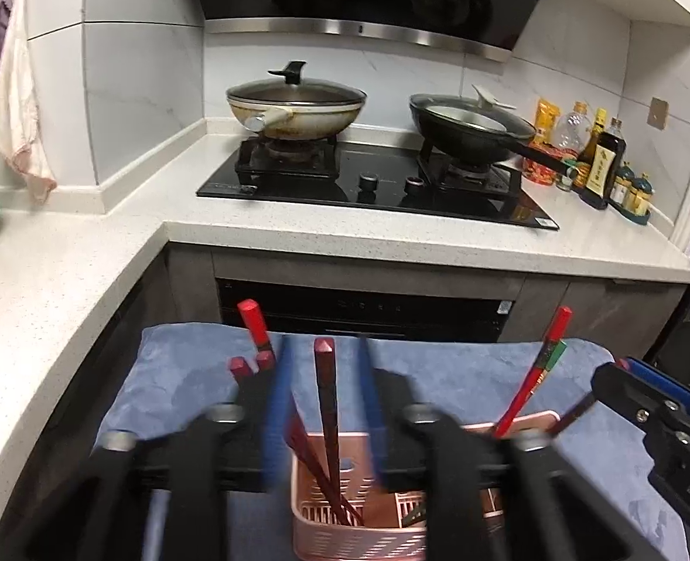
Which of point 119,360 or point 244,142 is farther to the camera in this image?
point 244,142

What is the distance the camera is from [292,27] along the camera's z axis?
79.5 centimetres

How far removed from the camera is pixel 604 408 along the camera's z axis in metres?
0.382

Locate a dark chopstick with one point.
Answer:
[326, 397]

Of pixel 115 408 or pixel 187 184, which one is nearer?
pixel 115 408

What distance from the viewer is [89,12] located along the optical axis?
0.349m

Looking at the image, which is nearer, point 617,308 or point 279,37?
point 617,308

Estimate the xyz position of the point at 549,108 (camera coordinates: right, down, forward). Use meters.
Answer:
(0.671, -0.534, 0.927)

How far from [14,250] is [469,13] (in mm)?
1155

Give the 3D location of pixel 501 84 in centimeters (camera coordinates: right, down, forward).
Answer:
(50.3, -59.7, 93.0)

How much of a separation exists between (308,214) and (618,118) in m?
1.227

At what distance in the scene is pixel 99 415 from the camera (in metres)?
0.386

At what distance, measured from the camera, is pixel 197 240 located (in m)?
0.578

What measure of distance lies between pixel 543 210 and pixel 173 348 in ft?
2.616

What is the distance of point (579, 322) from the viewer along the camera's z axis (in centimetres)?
72.2

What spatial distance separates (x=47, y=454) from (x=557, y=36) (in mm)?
1523

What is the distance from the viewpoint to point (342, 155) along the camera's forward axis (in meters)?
0.902

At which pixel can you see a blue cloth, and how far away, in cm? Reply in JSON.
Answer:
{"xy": [183, 374], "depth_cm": 38.4}

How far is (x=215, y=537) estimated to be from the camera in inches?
1.91

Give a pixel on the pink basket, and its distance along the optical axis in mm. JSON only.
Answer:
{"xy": [352, 533], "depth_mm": 163}
